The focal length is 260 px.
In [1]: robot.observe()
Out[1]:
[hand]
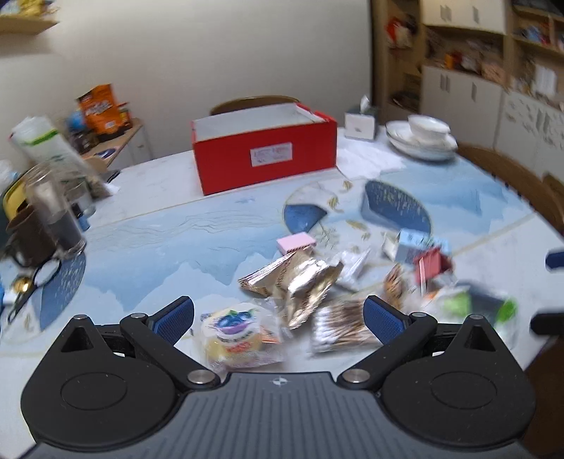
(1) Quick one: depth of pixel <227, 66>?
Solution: 1100 mm.
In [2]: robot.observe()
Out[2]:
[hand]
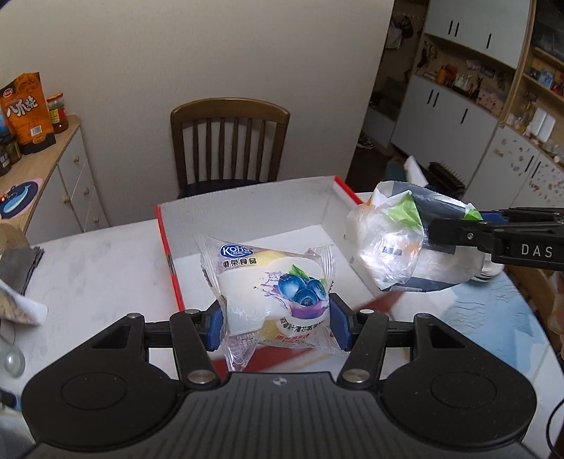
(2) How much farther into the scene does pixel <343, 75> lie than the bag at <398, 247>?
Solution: 830 mm.
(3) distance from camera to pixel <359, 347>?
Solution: 75 mm.
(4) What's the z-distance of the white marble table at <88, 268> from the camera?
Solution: 342 mm.
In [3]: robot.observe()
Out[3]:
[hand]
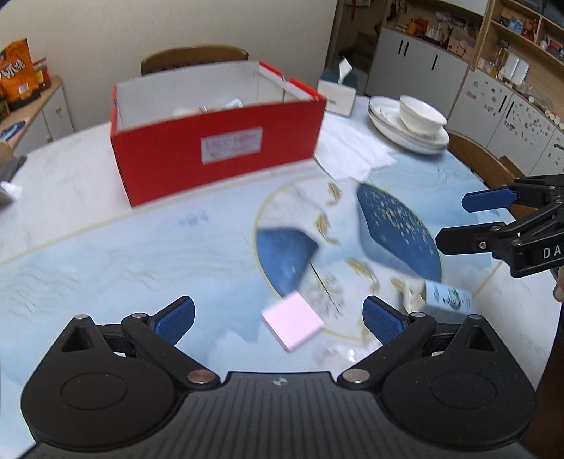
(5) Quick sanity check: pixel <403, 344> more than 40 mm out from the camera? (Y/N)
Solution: Y.
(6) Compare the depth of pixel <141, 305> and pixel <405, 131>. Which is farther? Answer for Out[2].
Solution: Pixel <405, 131>.
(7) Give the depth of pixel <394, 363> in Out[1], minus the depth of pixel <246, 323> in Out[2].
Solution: -59 mm.
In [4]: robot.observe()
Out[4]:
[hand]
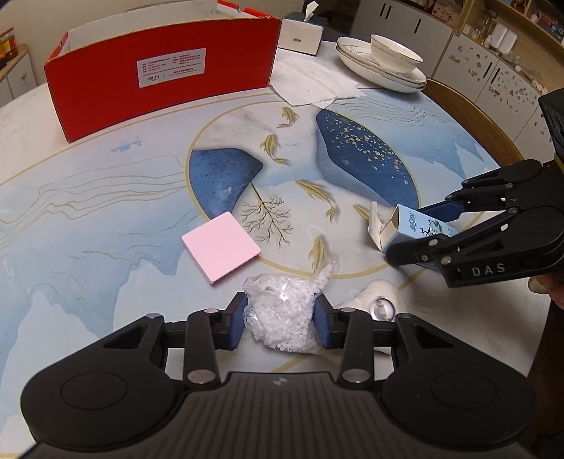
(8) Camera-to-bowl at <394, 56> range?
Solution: 364 mm.
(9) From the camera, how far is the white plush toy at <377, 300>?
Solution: 157 mm.
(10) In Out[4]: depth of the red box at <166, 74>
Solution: 239 mm.
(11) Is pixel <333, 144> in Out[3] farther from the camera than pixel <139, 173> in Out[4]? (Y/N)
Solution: Y.
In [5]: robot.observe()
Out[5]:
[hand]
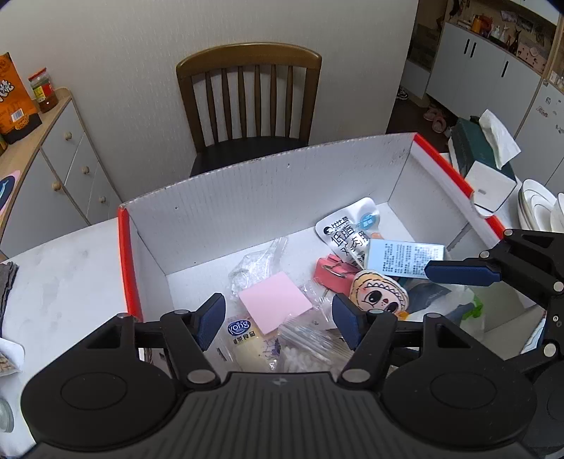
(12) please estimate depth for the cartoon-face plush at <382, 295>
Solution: 189 mm.
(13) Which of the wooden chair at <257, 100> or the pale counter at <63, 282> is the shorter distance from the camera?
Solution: The pale counter.
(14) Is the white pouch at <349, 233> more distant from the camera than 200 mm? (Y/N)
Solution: Y.
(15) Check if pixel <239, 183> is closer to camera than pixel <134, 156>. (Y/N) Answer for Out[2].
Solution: N.
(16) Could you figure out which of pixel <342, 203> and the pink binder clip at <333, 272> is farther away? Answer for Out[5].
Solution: Pixel <342, 203>.
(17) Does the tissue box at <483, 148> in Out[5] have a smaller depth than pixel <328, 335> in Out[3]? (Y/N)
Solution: N.
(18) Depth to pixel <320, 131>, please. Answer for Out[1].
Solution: 484 mm.
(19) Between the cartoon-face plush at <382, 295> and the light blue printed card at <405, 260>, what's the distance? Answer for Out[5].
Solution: 44 mm.
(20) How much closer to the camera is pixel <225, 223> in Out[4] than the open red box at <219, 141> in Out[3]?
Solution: 108 mm.
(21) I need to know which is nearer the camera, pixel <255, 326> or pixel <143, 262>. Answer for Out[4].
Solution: Pixel <255, 326>.
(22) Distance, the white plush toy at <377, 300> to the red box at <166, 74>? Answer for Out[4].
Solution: 305 mm.
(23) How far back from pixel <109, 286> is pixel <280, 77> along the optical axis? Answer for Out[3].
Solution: 160 mm.
